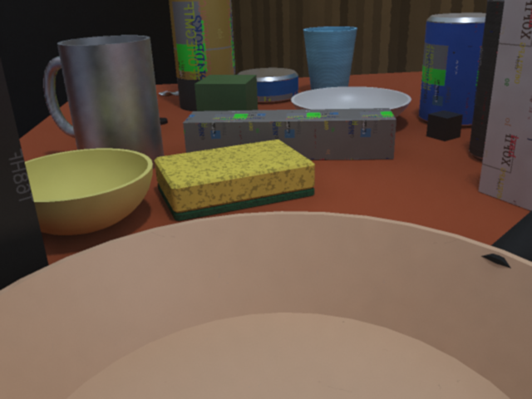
From where the camera stands, is the box located at (298, 131) or the cup located at (329, 55) closer? The box.
how far away is point (33, 41) from the camera in this shot 121.0 inches.
Assess if the block located at (444, 125) is at a larger distance from the camera than the mug located at (107, 94). Yes.
Depth estimate for point (96, 109), please. 16.4 inches.
Check which of point (375, 341) and point (197, 14) is farther from the camera. Point (197, 14).
Find how much deeper point (285, 20) is than point (105, 236) in this image. 132.2 inches.
What depth does the camera see point (499, 224) at? 13.1 inches.
